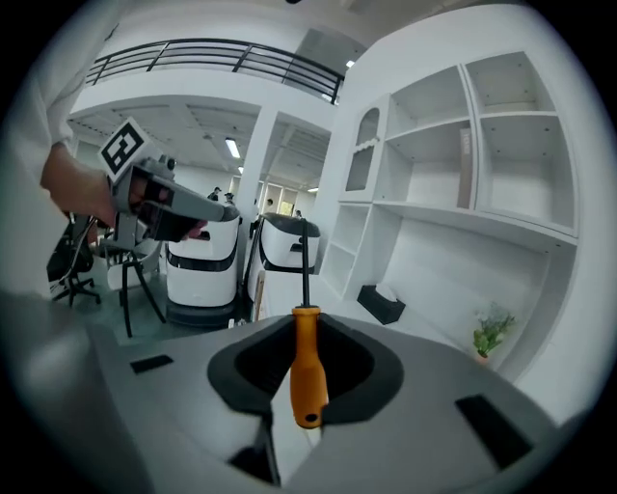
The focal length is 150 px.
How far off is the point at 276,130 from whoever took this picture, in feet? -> 7 feet
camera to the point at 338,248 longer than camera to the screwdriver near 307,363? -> yes
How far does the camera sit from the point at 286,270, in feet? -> 4 feet
